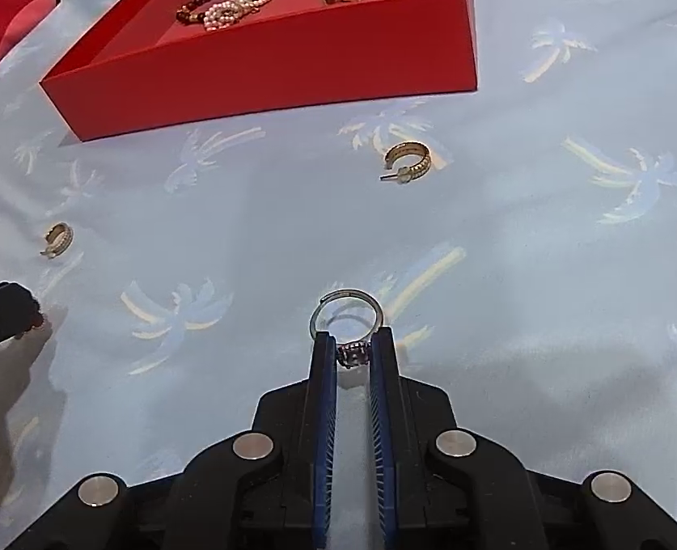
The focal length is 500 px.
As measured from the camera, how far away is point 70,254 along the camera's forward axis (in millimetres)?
214

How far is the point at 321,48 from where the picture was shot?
0.198 m

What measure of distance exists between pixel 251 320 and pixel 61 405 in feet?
0.272

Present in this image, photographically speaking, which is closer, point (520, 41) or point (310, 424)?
point (310, 424)

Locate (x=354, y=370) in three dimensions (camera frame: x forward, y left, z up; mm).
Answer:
(139, -4, -27)

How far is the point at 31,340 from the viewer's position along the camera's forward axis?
0.615ft

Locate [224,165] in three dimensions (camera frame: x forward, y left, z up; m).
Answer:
(0.219, 0.052, 0.049)

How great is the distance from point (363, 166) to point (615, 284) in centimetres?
10.5

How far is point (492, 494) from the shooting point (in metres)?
0.064

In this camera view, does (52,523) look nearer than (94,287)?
Yes

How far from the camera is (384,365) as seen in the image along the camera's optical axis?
100 mm

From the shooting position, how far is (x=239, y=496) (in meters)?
0.066

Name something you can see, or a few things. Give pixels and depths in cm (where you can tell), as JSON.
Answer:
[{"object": "red tray", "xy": [272, 70], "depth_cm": 21.2}, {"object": "silver ring", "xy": [346, 313]}]

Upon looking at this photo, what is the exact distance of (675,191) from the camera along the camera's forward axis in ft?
0.470

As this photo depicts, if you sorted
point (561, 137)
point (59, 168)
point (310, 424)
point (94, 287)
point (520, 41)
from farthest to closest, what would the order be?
point (59, 168)
point (520, 41)
point (94, 287)
point (561, 137)
point (310, 424)

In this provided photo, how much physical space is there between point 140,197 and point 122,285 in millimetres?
52

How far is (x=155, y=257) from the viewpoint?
195mm

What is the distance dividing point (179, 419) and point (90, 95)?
0.194 meters
